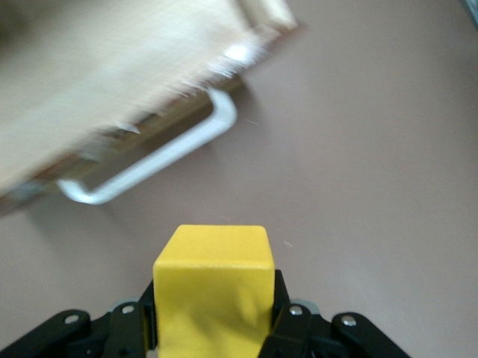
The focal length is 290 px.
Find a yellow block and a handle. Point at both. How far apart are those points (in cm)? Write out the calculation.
Yellow block: at (213, 271), depth ≈ 11.7 cm
Handle: at (221, 119), depth ≈ 27.3 cm
Offset in the image plane ≈ 9.4 cm
Depth offset = 27.3 - 11.7 = 15.6 cm
Distance = sqrt(offset in the image plane^2 + depth offset^2) = sqrt(9.4^2 + 15.6^2) = 18.2 cm
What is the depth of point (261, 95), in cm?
41.4
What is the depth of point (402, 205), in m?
0.446
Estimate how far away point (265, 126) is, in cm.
41.8
